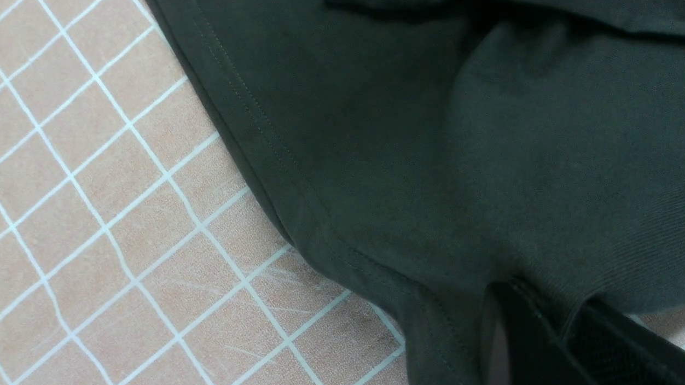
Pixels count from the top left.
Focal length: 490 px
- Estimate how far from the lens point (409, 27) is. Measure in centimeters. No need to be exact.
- 26 cm.
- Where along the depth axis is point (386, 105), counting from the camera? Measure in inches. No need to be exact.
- 10 in.
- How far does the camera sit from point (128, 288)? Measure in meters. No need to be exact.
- 0.28 m.
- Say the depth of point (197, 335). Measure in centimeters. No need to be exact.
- 27 cm.
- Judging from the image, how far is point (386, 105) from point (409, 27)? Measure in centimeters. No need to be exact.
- 4 cm.
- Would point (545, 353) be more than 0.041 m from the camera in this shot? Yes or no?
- Yes.
